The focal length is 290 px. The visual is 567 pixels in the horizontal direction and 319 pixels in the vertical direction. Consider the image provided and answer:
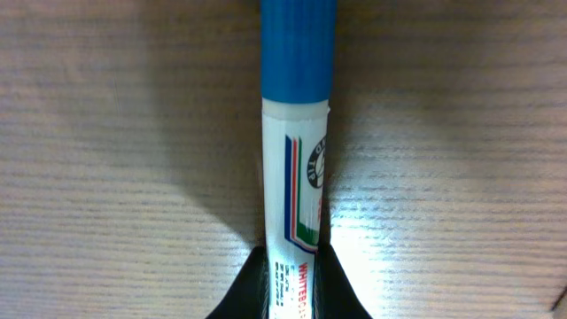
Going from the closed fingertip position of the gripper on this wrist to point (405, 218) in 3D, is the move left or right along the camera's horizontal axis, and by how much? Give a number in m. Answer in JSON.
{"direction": "right", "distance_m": 0.037}

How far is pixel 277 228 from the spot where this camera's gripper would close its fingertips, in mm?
32

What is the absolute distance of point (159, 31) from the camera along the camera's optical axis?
65 millimetres

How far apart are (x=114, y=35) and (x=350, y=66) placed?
5.5 cm

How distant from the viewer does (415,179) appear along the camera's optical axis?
80 millimetres

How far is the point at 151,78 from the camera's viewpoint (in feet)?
0.228

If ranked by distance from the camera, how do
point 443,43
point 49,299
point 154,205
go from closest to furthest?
point 443,43, point 154,205, point 49,299

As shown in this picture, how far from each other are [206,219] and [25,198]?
0.181ft

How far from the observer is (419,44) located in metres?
0.065

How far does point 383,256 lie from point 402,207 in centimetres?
2.0

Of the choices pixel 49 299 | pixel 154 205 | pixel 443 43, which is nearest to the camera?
pixel 443 43

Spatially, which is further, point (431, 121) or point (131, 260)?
point (131, 260)

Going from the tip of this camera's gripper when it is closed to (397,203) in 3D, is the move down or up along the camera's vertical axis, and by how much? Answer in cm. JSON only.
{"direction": "up", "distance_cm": 2.1}

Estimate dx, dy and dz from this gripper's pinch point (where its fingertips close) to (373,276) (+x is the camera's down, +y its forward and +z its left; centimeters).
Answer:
(0.6, 0.2, -3.1)

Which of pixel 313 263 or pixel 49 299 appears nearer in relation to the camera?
pixel 313 263

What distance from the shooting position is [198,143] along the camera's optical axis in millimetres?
77

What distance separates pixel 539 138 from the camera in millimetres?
74

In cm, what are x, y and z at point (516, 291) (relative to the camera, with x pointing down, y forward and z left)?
(4.6, 9.9, -8.1)

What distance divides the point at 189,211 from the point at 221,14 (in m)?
0.055

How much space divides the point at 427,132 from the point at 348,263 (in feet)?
0.161

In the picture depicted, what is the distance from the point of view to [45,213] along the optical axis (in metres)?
0.089

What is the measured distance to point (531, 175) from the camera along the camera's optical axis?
0.079m

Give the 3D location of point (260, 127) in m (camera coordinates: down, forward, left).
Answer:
(-0.008, 0.074, 0.007)

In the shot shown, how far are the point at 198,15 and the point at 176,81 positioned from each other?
16mm

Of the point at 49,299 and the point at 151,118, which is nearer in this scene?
the point at 151,118

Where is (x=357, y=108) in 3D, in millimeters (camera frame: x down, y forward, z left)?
(-13, 72, -18)

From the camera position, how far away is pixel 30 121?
75 millimetres
